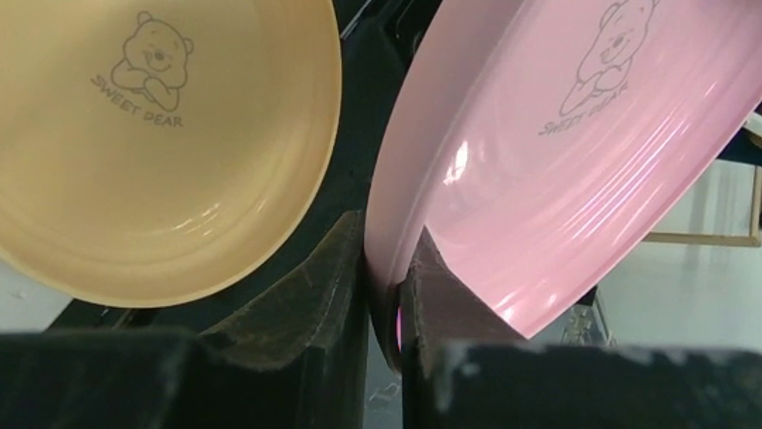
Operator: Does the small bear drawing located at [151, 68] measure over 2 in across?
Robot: No.
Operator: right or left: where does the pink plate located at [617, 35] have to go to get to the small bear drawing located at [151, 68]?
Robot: Left.
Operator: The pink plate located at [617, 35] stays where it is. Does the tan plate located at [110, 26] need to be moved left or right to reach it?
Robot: Right.
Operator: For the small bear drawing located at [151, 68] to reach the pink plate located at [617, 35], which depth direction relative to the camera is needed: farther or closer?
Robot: Closer.
